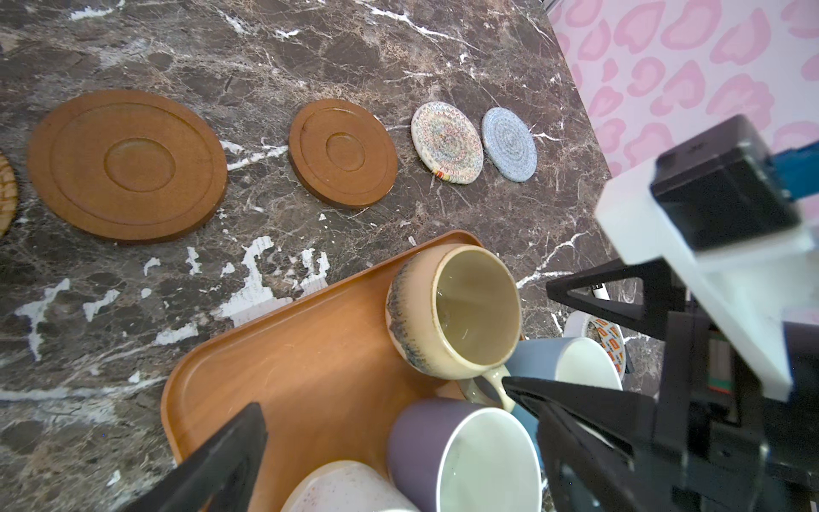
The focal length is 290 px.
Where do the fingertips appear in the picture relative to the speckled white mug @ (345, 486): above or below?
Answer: above
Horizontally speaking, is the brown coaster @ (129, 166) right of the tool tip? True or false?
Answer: false
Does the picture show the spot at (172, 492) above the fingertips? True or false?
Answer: false
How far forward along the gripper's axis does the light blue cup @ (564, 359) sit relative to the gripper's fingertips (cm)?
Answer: 10.1 centimetres
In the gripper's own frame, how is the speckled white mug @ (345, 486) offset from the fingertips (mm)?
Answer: left 29 millimetres; down 97 millimetres; forward 31 millimetres
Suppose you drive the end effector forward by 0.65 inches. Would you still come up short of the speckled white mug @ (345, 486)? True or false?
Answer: true
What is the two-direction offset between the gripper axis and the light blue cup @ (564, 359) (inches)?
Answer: right 5.1 inches; down 3.1 inches
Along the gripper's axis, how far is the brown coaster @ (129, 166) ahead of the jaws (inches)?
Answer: 6.0 inches
